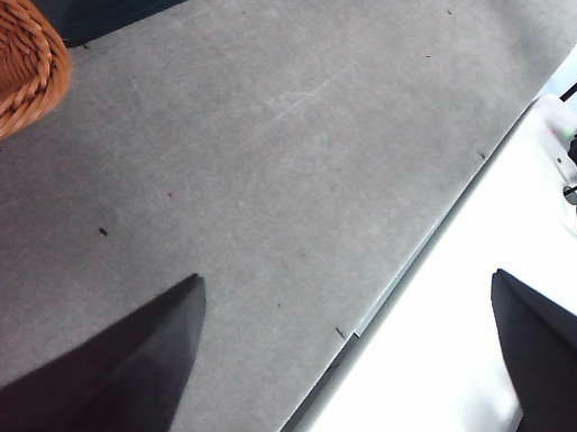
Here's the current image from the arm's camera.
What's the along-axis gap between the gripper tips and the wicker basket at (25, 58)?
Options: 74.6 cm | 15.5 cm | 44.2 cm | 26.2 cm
15.5 cm
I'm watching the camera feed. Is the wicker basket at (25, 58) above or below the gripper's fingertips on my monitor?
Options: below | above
above
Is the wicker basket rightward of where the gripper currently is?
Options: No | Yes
No
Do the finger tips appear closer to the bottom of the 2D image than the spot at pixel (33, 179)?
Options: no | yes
yes
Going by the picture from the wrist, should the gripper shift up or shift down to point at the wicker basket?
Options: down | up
up
